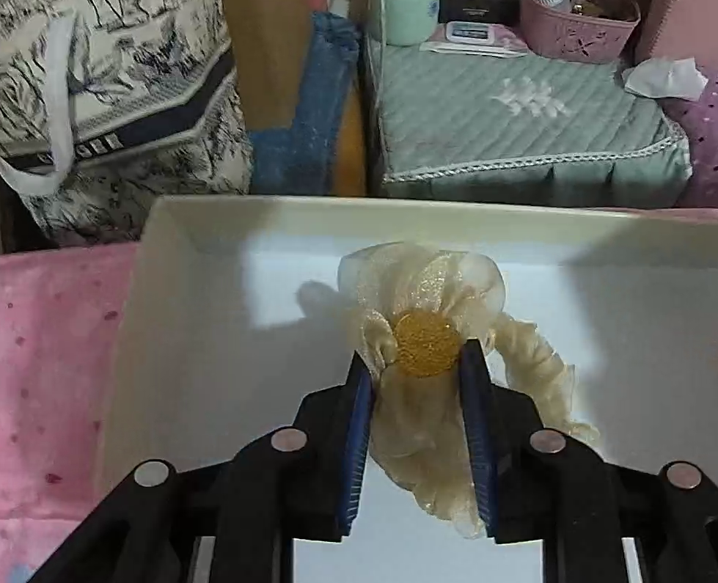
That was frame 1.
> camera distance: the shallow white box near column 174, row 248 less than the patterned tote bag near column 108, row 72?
Yes
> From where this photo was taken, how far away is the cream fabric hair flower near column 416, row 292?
5.3 in
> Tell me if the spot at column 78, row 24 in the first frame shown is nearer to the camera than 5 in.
No
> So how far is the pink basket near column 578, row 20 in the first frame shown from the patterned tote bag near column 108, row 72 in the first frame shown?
24.8 in
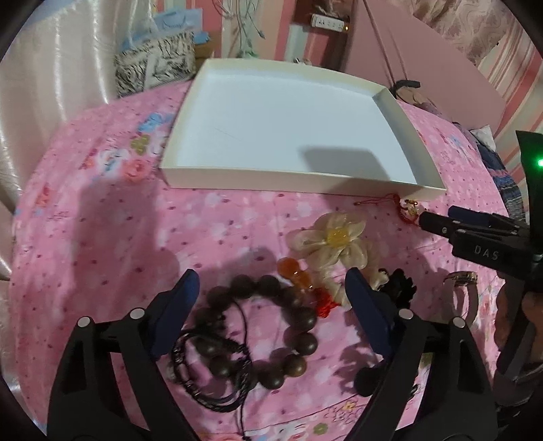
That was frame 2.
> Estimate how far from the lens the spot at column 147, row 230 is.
6.4 in
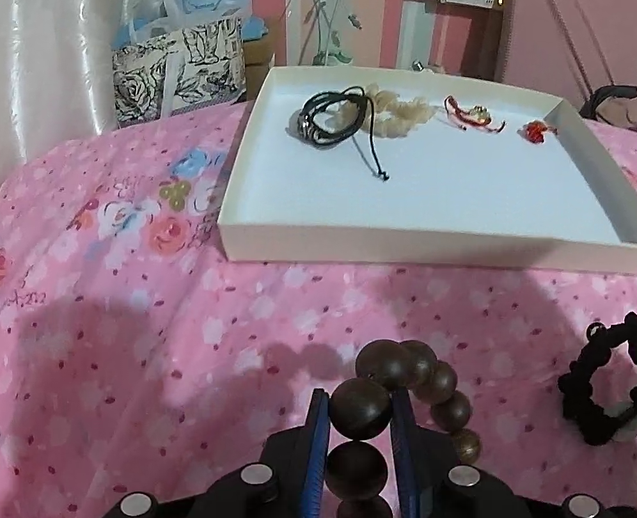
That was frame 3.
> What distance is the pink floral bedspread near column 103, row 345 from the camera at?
7.8 in
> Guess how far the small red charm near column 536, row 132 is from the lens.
13.5 in
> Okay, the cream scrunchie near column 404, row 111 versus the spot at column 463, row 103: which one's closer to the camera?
The cream scrunchie near column 404, row 111
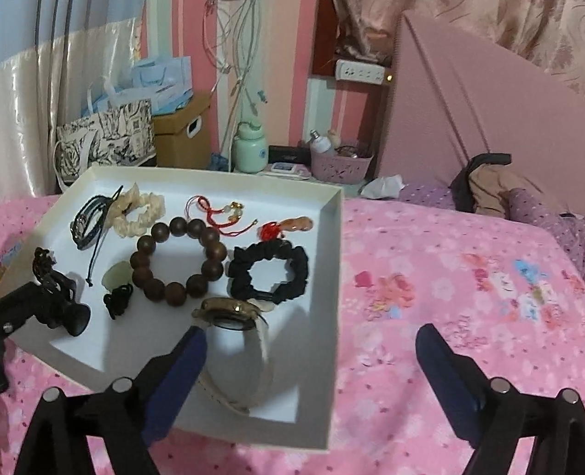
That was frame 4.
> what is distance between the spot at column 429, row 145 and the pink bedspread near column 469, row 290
26.2 in
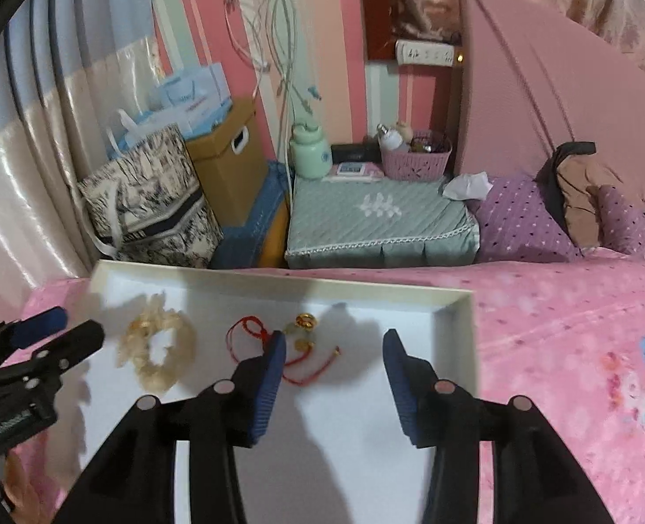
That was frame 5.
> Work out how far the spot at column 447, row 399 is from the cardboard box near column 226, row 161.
24.3 in
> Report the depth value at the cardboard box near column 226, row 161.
22.1 in
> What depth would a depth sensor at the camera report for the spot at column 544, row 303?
6.3 in
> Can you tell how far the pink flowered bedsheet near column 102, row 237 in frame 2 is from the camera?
5.8 in
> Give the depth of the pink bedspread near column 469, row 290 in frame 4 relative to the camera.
8.9 in
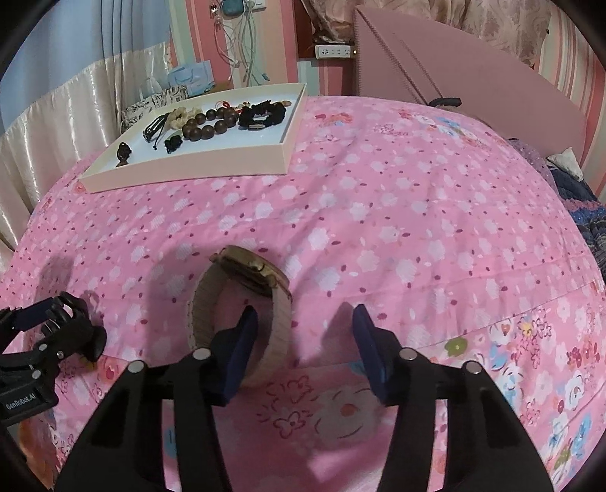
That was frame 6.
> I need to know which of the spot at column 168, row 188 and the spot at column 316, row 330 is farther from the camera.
The spot at column 168, row 188
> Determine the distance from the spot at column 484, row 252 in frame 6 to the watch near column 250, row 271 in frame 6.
6.7 in
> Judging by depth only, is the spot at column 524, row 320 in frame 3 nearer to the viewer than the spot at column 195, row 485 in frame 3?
No
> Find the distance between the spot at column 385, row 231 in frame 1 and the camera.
5.3 in
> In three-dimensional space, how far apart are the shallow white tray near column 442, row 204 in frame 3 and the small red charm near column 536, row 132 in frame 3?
6.7 in
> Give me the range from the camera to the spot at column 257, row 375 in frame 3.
7.6 in
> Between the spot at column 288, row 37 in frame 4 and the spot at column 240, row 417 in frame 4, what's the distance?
34.6 in
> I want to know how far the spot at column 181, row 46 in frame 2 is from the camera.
14.3 in
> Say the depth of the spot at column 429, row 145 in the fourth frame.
29.6 in
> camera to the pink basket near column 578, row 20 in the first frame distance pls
21.1 in
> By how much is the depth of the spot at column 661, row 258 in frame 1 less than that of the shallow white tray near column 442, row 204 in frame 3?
5.6 in
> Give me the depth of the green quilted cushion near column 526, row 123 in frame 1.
21.9 in
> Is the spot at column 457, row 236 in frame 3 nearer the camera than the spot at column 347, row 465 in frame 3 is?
No
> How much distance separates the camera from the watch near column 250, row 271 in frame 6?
4.5 in
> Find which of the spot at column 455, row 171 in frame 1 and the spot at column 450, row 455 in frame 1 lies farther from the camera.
The spot at column 455, row 171 in frame 1
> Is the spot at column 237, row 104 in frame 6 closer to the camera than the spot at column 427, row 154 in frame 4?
Yes
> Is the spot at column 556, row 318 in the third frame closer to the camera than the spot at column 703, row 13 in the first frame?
Yes
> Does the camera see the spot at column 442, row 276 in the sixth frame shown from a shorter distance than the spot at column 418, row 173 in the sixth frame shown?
Yes
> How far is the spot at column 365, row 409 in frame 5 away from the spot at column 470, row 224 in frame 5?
22.1 in
